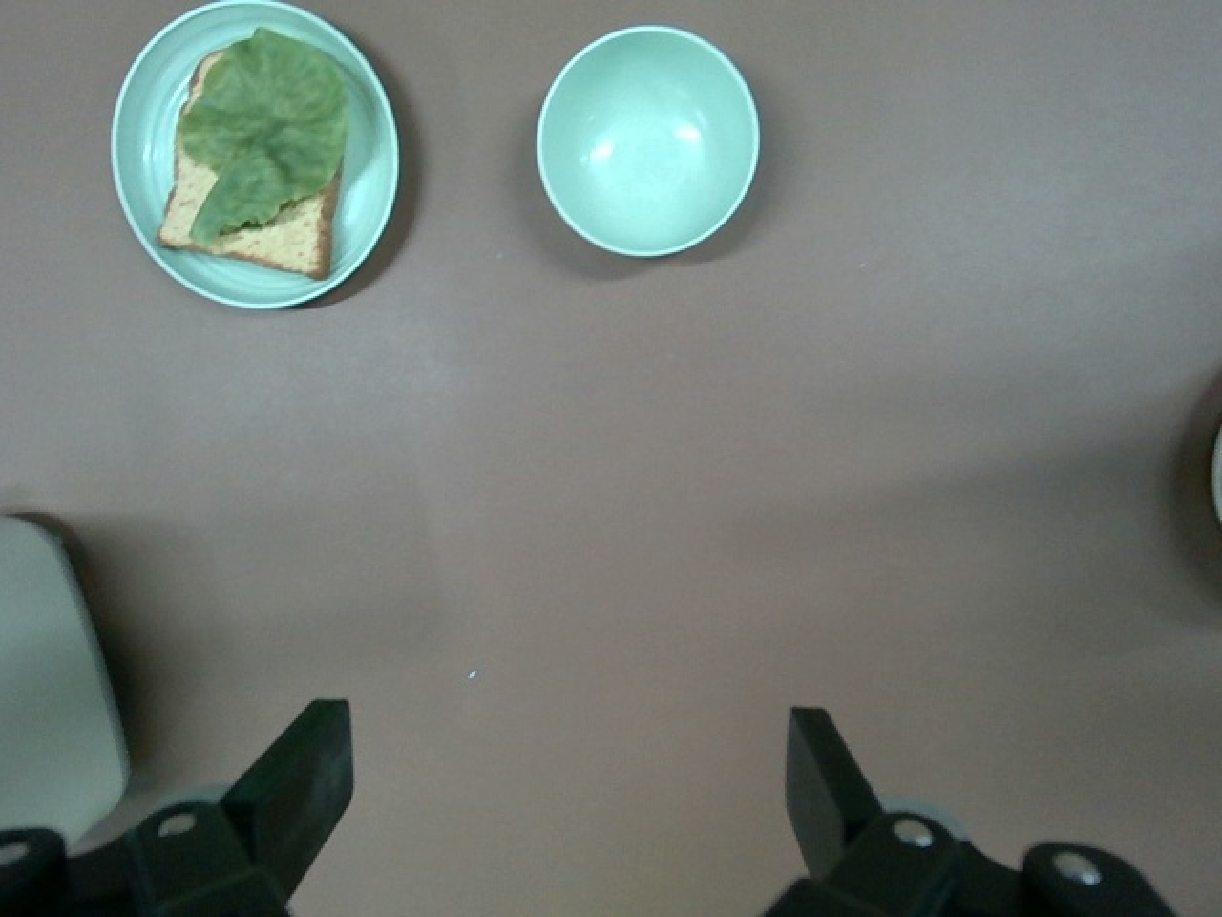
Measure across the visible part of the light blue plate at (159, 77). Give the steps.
Actual size ≈ 19.7 cm
Opposite edges: (111, 154), (398, 154)
Apparent size = 398 - 111 = 287 px
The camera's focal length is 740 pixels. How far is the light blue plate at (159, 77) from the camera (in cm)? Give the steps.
Depth = focal length × actual size / apparent size = 740 × 19.7 / 287 = 50.8 cm
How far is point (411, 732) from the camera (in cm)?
57.0
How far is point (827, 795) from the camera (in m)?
0.119
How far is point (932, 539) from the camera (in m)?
0.527
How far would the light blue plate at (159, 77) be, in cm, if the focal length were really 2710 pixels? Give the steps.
Depth = focal length × actual size / apparent size = 2710 × 19.7 / 287 = 186.0 cm
